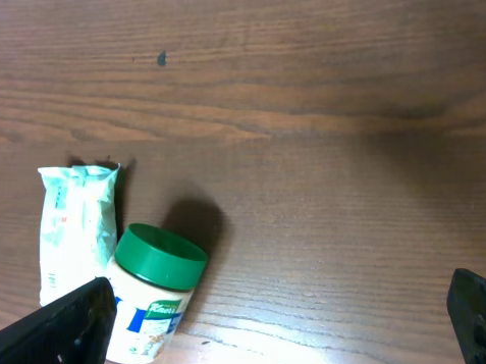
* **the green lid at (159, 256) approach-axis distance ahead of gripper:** 11.2 centimeters.
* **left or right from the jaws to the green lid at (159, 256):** Left.
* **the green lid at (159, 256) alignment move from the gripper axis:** 8.0 centimeters to the left, 6.9 centimeters down.
